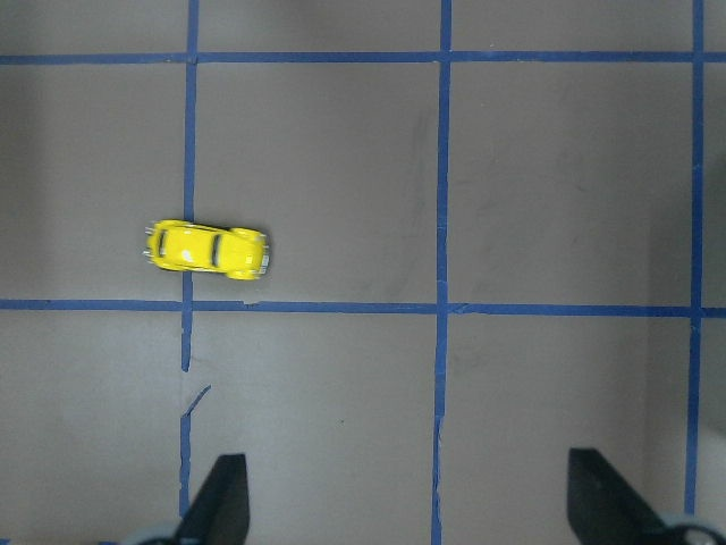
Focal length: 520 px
Q1. Distance of the spot at 347,78 relative to the spot at 589,367 (centimeters)?
A1. 36

Q2. I need to know if the spot at 393,31 is closer than 27 cm to the camera.
A2. No

Q3. Depth estimate for the spot at 269,107, please. In centimeters, please.
A3. 51

Q4. I need to know: is the spot at 347,78 over 100 cm from the camera?
A4. No

Q5. distance from camera to the spot at 222,413 (centimeters)?
A5. 51

Q6. Can you tell how far the spot at 207,270 is from the camera (centimeters)?
A6. 50

Q7. How far is the spot at 222,413 located from the spot at 393,31 (centimeters)?
A7. 40

